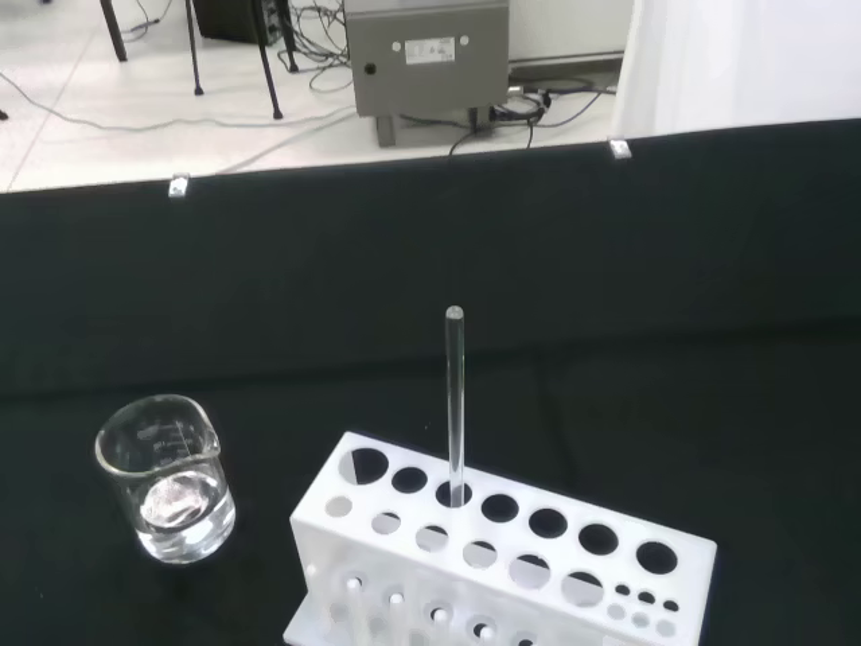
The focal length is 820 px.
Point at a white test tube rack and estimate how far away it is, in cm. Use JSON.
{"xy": [528, 565], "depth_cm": 46.7}
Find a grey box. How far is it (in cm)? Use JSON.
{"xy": [425, 57], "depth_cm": 228.8}
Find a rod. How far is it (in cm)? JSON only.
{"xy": [455, 357], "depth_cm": 37.5}
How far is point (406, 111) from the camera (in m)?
2.381
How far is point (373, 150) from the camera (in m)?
2.433
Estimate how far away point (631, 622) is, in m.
0.416
